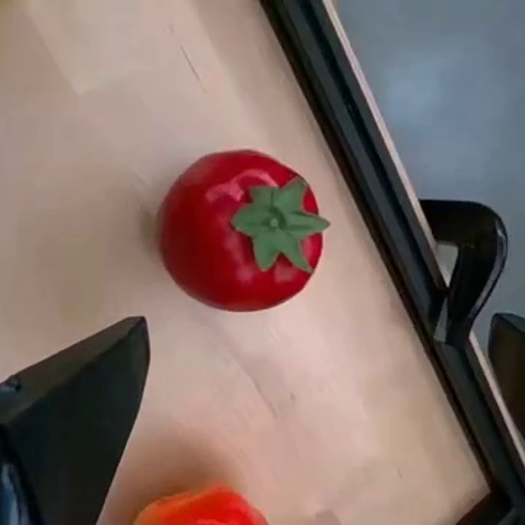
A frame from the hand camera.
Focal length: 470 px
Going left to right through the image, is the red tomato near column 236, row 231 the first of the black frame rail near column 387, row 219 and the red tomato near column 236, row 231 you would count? yes
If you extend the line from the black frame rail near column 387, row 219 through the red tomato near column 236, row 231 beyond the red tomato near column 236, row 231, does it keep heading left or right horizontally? left
